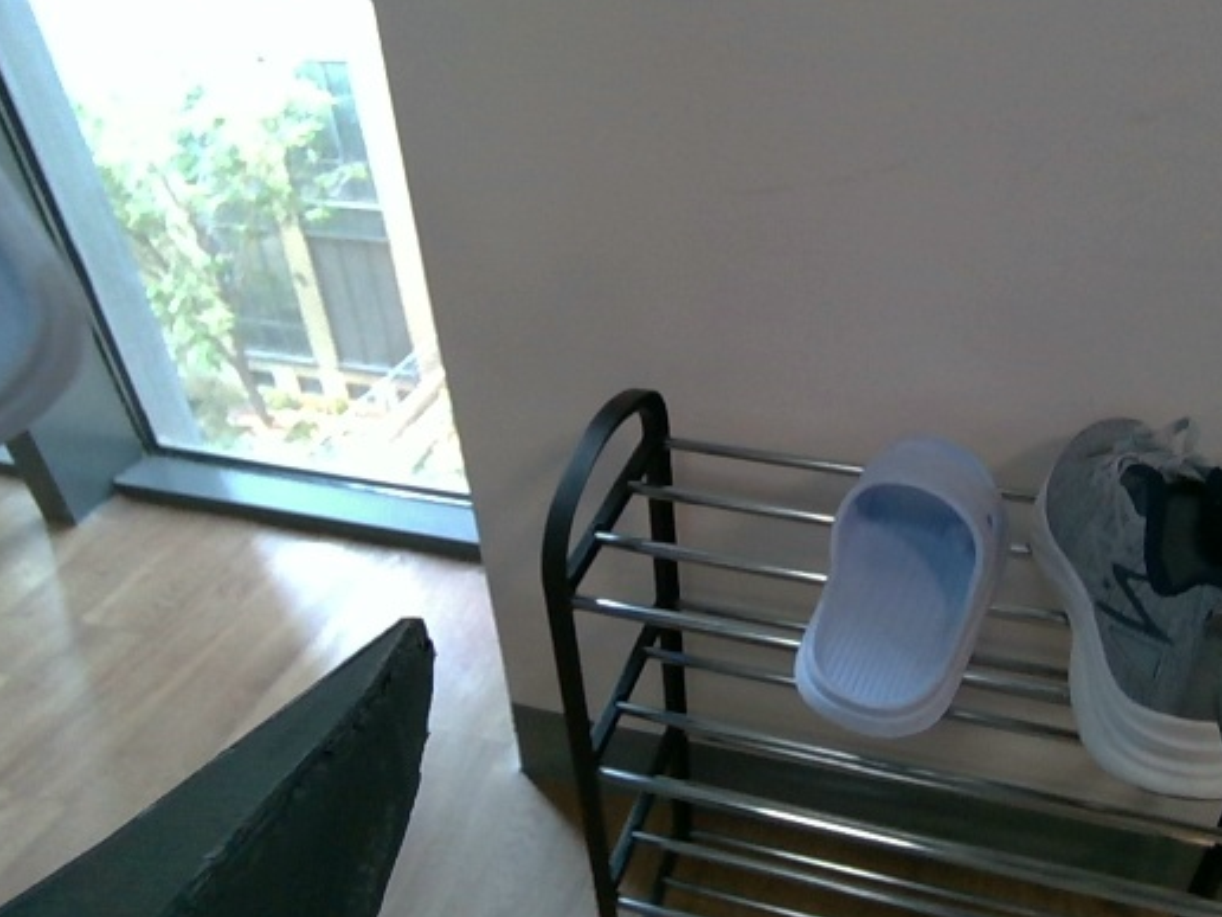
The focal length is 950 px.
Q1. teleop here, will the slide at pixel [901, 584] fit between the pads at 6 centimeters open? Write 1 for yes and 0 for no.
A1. 0

